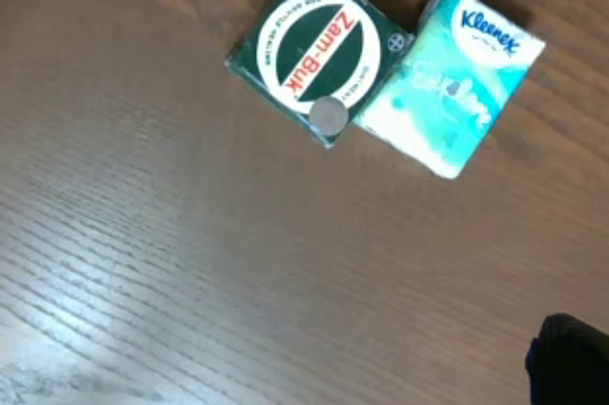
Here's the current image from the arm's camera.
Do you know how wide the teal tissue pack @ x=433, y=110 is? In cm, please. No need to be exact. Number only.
5

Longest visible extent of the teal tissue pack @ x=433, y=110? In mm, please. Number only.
72

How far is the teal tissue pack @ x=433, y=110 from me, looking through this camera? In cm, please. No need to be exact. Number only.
28

